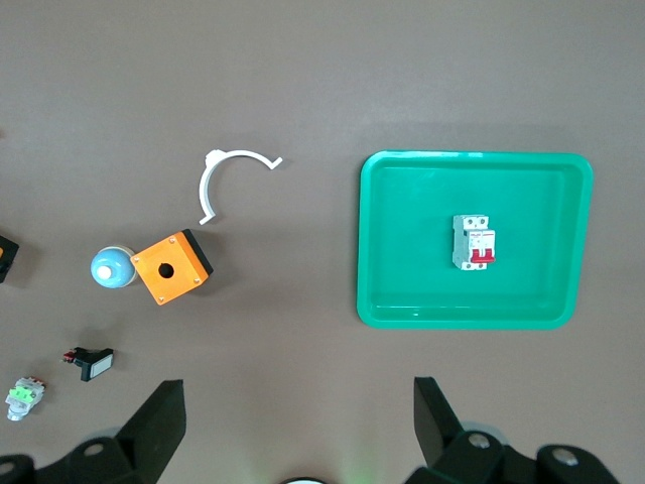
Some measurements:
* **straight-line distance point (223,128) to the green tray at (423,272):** 36.6 centimeters.
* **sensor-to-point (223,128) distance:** 55.6 centimeters.
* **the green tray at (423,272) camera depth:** 60.1 centimeters.
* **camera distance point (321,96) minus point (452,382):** -8.9 centimeters.
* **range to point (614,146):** 56.3 centimeters.
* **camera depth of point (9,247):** 57.4 centimeters.
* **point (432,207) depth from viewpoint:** 58.1 centimeters.
